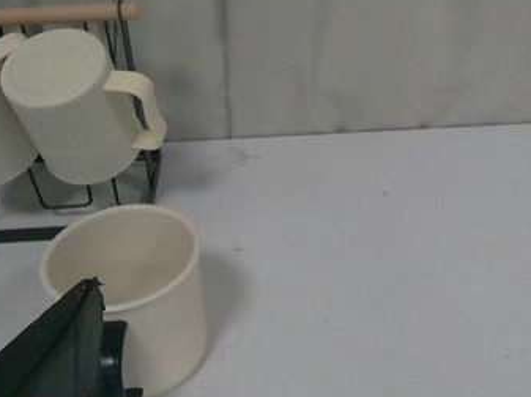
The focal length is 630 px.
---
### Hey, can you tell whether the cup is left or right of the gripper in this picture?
Left

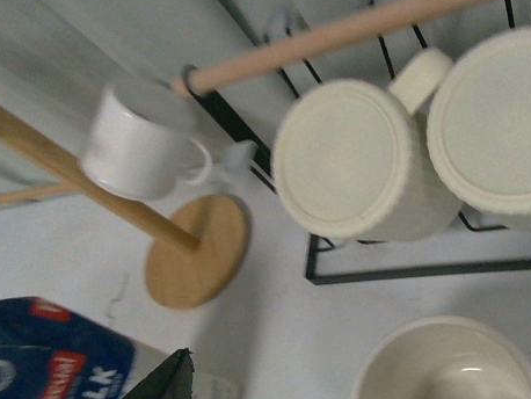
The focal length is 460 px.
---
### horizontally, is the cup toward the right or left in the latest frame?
Right

